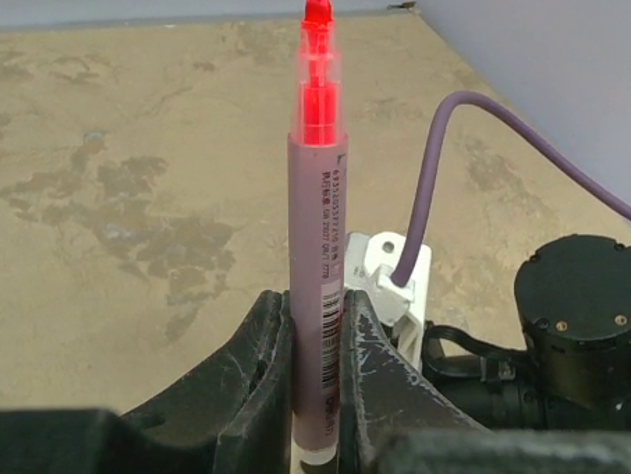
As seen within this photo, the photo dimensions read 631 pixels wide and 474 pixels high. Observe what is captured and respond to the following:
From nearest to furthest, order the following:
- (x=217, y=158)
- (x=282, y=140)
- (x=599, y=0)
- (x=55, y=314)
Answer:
(x=55, y=314) → (x=217, y=158) → (x=282, y=140) → (x=599, y=0)

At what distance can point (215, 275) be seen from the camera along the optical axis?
0.464 m

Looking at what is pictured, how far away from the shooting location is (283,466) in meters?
0.112

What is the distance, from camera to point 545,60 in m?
0.784

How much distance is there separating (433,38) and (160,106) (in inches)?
18.12

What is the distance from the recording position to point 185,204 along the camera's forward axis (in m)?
0.497

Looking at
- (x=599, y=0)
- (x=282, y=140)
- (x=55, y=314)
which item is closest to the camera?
(x=55, y=314)

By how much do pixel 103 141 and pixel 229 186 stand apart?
0.109 metres

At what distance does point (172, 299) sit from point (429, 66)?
515 millimetres

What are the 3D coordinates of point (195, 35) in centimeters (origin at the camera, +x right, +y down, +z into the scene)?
(-12.9, -21.8, 64.6)

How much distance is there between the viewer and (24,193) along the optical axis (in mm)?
449

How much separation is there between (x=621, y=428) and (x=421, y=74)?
59.1 centimetres

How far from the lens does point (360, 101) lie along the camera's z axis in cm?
68.1

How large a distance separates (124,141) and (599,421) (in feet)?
1.367

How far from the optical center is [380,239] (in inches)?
11.41

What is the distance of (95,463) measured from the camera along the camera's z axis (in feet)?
0.123

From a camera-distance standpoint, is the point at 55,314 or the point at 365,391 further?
the point at 55,314

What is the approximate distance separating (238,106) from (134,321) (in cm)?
26.4

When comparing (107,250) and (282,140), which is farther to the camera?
(282,140)

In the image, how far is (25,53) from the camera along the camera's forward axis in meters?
0.538

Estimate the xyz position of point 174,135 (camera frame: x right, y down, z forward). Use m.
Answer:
(-0.125, -0.091, 0.540)

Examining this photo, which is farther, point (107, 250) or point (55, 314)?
point (107, 250)

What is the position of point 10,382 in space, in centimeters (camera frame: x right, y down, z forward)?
(-17.8, 8.5, 36.6)
